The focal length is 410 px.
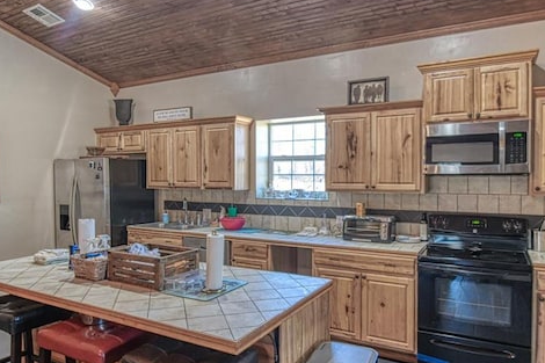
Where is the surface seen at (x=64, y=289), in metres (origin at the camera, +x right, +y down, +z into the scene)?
(-1.10, 0.57, 2.18)

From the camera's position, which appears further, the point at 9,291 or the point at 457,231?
the point at 457,231

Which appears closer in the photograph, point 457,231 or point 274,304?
point 274,304

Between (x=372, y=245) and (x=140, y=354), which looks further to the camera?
(x=372, y=245)

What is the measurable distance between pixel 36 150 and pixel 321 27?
12.0ft

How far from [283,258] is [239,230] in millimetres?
655

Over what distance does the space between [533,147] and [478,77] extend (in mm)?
677

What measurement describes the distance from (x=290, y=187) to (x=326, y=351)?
2.70 metres

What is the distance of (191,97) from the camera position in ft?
17.1

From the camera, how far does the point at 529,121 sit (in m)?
3.08

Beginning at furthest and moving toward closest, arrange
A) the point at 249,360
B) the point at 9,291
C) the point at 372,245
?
1. the point at 372,245
2. the point at 9,291
3. the point at 249,360

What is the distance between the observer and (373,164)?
3742 millimetres

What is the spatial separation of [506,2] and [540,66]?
1.93 feet

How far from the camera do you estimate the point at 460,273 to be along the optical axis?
3054 mm

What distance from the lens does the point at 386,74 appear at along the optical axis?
3.95 meters

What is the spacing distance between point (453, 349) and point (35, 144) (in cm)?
489

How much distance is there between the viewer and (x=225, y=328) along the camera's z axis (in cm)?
165

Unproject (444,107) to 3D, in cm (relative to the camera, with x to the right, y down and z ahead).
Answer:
(139, -60, 334)

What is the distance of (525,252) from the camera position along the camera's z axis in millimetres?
3248

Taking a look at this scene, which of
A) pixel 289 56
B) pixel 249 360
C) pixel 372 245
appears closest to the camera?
pixel 249 360

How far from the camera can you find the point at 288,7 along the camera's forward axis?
3.69 m

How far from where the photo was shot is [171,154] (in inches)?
197

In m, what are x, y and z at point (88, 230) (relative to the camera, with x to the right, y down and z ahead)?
(-1.15, 0.30, 2.59)
